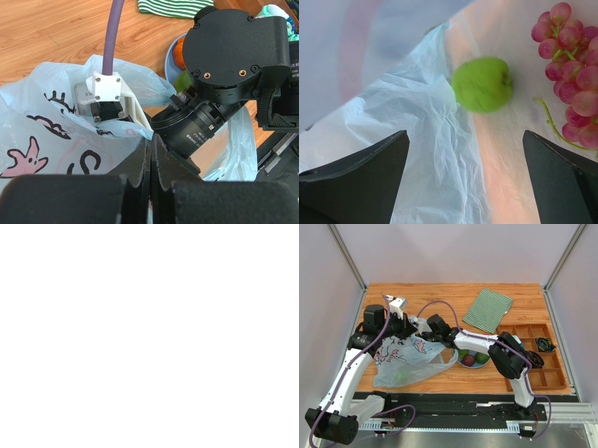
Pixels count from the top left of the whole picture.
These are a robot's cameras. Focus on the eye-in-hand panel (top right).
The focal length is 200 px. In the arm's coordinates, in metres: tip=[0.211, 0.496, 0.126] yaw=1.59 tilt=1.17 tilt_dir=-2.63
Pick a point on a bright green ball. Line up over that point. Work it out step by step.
Bright green ball: at (482, 84)
Going straight down, the gripper lands at: (538, 130)
Offset right in the picture ≈ -0.041 m
Offset up in the picture ≈ 0.052 m
Picture right, in the arm's axes = (cos(yaw), sin(yaw)) = (cos(1.59), sin(1.59)) = (-0.019, 1.000)
Picture up, in the arm's axes = (-sin(yaw), cos(yaw)) = (-1.000, -0.019)
Move = offset right · picture right + offset up · picture up = -0.041 · (-0.019, 1.000) + 0.052 · (-1.000, -0.019) = (-0.051, -0.042) m
Target = tip + move = (0.211, 0.496) + (-0.051, -0.042) = (0.160, 0.454) m
Distance to move = √((-0.051)² + (-0.042)²) = 0.066 m
Lined up before moving (within 0.02 m)? 0.066 ≥ 0.02, so no
